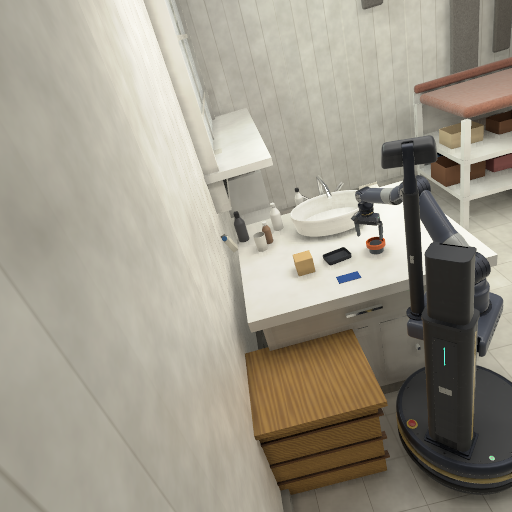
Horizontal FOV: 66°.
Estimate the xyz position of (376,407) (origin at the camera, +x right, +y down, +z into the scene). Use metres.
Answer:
(0.491, 0.618, 1.605)

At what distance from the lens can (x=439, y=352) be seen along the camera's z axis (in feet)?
4.643

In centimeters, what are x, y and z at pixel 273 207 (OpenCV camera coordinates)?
(10.8, -30.0, 243.2)

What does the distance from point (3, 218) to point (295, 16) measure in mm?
3941

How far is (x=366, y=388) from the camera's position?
166.8cm

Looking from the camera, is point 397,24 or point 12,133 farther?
point 397,24

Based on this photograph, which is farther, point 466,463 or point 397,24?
point 397,24

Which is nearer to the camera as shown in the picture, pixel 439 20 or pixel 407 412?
pixel 407 412

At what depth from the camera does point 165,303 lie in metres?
0.926

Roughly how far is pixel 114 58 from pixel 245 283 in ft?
4.158

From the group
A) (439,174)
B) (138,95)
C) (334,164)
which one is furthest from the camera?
(334,164)

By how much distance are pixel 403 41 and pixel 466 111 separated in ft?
4.475

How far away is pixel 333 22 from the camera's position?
370.6 centimetres

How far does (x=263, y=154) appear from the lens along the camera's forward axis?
2.482 meters

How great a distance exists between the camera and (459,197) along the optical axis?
3328 millimetres

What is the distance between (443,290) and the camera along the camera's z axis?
128.0 cm

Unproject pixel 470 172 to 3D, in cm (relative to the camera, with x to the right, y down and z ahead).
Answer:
(187.7, -73.1, 344.4)

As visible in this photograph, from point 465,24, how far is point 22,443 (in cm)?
468.1

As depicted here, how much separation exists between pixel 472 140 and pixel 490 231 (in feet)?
2.575

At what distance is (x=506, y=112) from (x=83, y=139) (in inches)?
152.50

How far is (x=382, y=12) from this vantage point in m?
3.708

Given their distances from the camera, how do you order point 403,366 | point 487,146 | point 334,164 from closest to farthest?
point 403,366, point 487,146, point 334,164

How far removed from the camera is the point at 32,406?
39.4 centimetres
